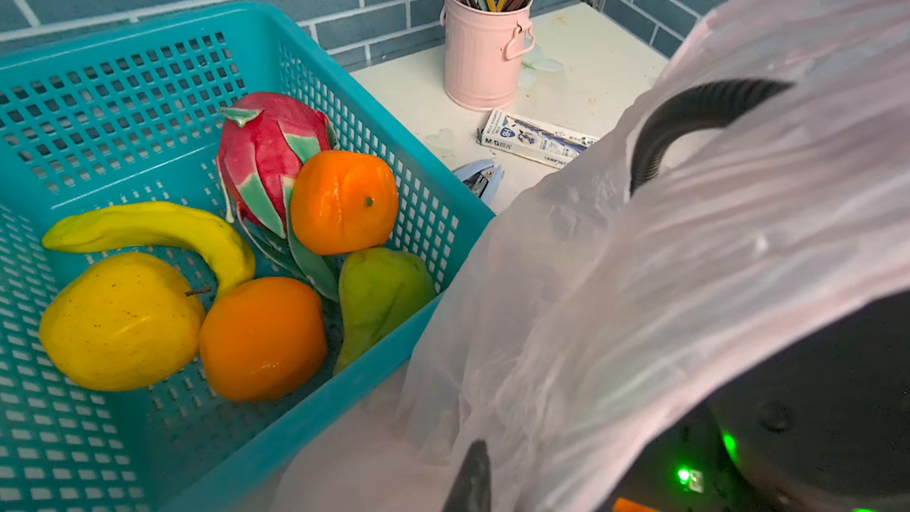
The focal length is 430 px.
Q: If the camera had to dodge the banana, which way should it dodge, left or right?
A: right
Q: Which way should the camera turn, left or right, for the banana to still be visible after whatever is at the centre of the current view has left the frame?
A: left
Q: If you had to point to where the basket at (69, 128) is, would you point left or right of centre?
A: left
